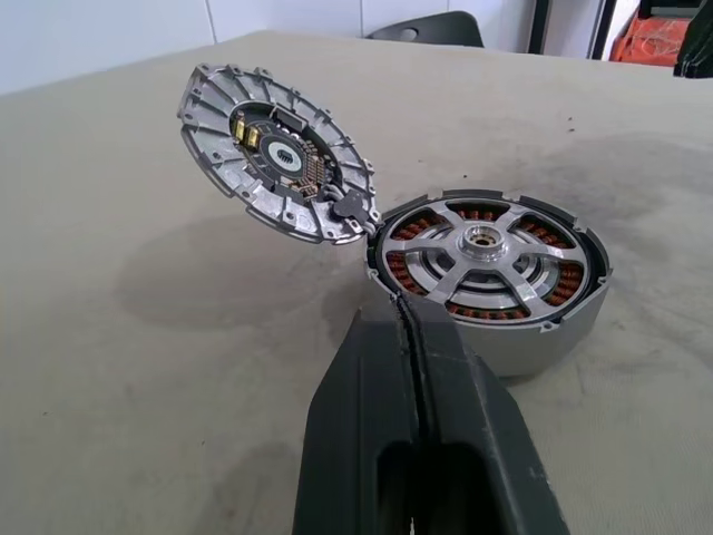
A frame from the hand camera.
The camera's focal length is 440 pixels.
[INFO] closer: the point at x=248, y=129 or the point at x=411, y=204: the point at x=248, y=129
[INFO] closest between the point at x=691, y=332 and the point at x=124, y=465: the point at x=124, y=465
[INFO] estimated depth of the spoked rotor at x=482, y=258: 16.4 centimetres
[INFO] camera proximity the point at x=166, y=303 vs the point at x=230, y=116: the point at x=230, y=116
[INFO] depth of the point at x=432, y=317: 8.0 centimetres
